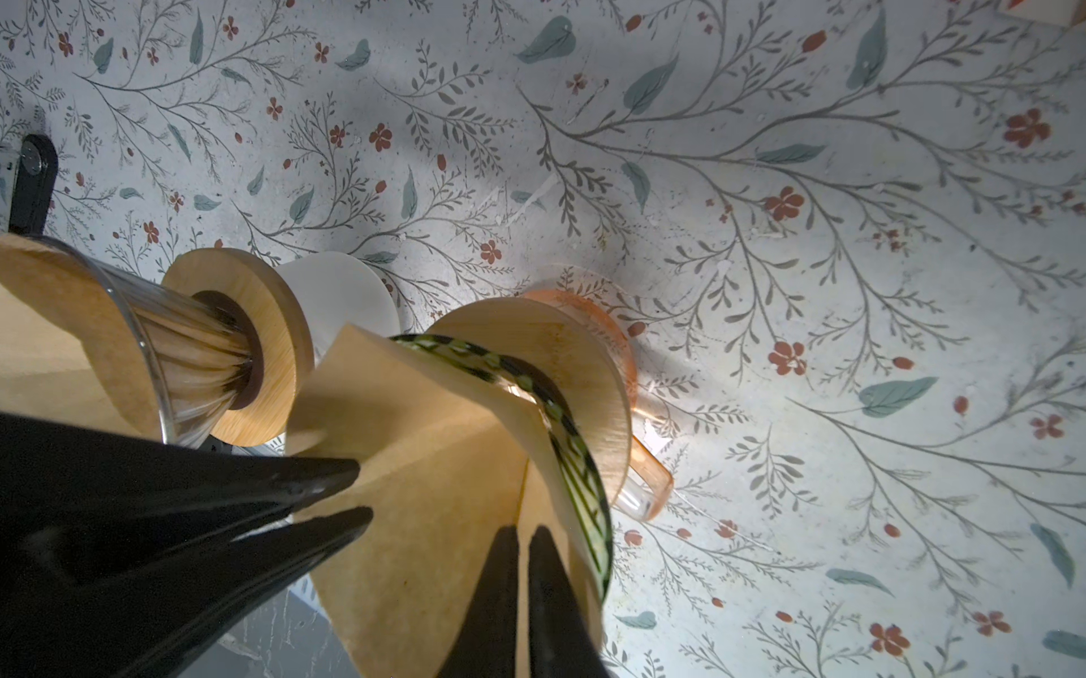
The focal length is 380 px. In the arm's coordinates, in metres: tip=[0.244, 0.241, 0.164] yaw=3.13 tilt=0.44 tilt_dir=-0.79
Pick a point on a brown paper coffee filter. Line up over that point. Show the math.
Brown paper coffee filter: at (390, 605)
Going straight down, the gripper lands at: (597, 374)
Gap right in the picture ≈ -0.044 m
Gap up in the picture ≈ -0.032 m
Picture right, in the arm's axes = (cos(yaw), sin(yaw)) = (cos(3.13), sin(3.13)) = (-1.000, 0.012)
Picture up, in the arm's axes = (-sin(yaw), cos(yaw)) = (-0.012, -1.000)
Move = gap right × picture right + gap up × picture up = -0.044 × (-1.000, 0.012) + (-0.032) × (-0.012, -1.000) = (0.044, 0.031) m
New position = tip + move = (0.244, 0.241) + (0.044, 0.031) = (0.288, 0.272) m
Length of the move = √(0.044² + 0.031²) = 0.054 m
Lined up already (within 0.02 m)? 0.054 ≥ 0.02, so no
